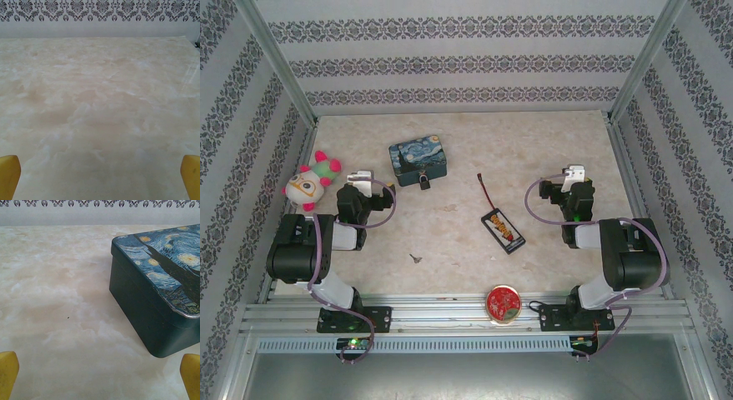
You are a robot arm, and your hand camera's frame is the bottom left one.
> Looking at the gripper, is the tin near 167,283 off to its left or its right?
right
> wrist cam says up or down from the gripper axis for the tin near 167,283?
up
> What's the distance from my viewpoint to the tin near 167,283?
14.0 cm
